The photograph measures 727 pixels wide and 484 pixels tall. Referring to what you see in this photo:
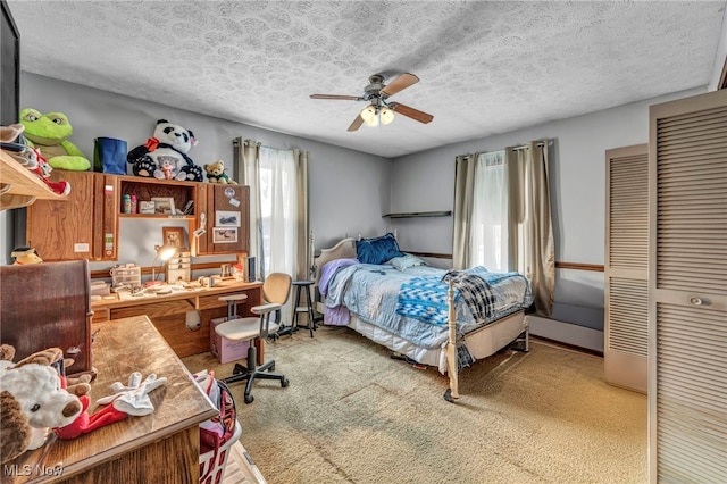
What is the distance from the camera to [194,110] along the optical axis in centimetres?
323

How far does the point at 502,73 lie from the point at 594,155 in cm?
171

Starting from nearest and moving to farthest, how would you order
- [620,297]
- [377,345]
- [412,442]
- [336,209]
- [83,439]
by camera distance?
[83,439], [412,442], [620,297], [377,345], [336,209]

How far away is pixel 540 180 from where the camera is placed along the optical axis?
3594 millimetres

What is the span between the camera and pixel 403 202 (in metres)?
5.28

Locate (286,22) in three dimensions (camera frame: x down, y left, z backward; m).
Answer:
(-1.34, 0.47, -1.84)

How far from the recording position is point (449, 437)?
6.37ft

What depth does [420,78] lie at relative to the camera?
101 inches

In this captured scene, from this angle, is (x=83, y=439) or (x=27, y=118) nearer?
(x=83, y=439)

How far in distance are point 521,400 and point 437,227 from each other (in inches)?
113

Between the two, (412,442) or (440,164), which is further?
(440,164)

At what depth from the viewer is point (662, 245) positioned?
1.45m

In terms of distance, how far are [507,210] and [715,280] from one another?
267 centimetres

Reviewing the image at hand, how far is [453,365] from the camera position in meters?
2.38

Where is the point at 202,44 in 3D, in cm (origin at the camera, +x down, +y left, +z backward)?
(-135, 110, -206)

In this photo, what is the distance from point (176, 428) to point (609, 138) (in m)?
4.26

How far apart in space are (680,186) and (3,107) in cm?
299

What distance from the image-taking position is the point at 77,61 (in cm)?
229

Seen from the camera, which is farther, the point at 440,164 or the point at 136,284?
the point at 440,164

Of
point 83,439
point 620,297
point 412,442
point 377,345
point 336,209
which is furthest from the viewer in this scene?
point 336,209

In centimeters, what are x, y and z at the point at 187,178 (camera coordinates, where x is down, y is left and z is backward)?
(-62, 174, -298)

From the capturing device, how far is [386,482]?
5.27 ft

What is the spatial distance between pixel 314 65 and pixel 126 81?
1.66 metres
